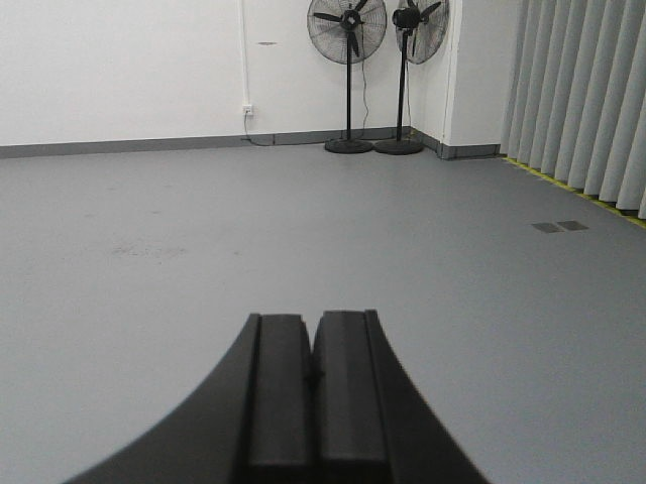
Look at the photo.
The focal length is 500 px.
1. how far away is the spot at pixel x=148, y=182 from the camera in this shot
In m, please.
3.22 m
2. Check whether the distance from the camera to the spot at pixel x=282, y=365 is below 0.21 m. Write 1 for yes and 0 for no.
1
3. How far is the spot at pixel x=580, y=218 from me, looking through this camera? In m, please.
2.56 m
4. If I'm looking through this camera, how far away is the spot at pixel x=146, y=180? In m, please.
3.25 m
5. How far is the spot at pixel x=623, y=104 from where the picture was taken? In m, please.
2.48 m
